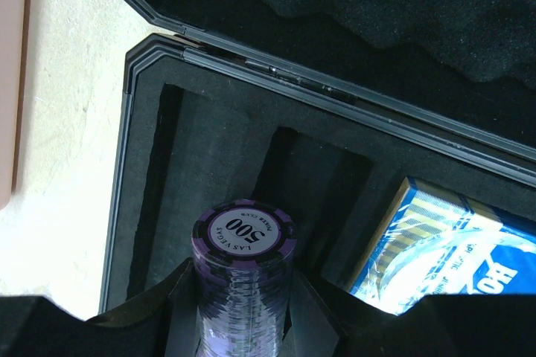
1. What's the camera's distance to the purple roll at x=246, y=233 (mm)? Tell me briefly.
From the lens, the purple roll at x=246, y=233 is about 115 millimeters away.
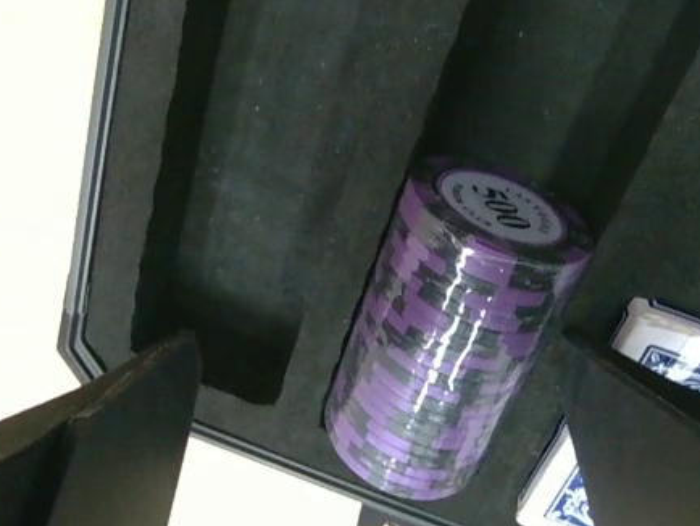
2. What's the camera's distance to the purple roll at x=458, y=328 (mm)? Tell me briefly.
From the lens, the purple roll at x=458, y=328 is about 133 millimeters away.
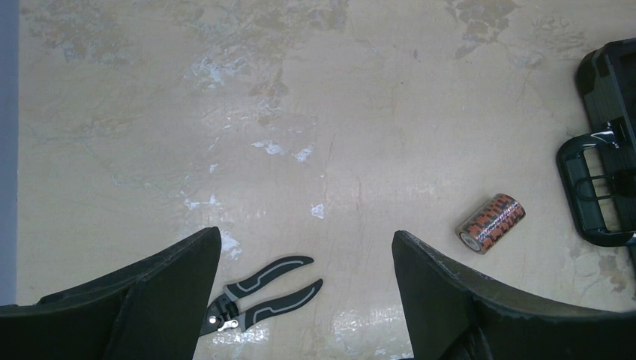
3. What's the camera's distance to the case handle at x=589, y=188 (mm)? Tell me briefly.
From the lens, the case handle at x=589, y=188 is about 391 millimeters away.
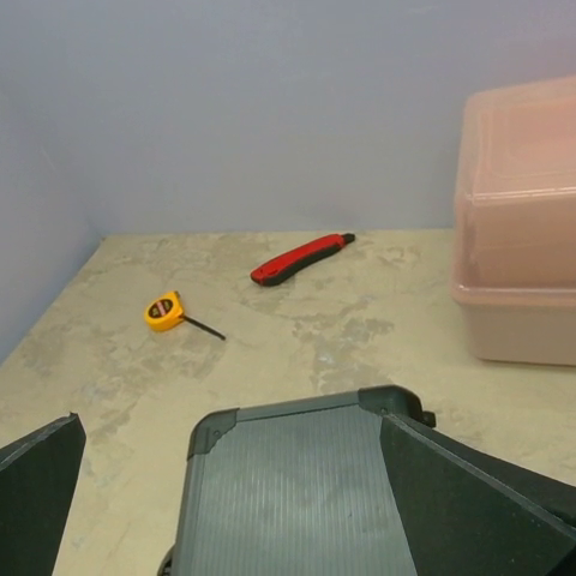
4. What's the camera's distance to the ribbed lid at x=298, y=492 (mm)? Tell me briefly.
From the lens, the ribbed lid at x=298, y=492 is about 404 millimeters away.
